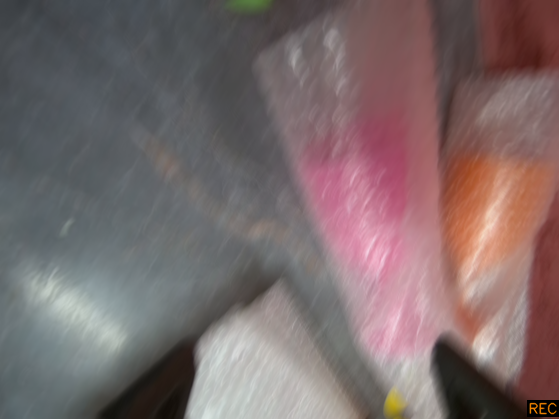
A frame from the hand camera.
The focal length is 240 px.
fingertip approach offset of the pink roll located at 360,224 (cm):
6.2
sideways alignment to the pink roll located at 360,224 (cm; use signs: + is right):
+2.6
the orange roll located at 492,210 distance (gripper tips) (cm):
19.2
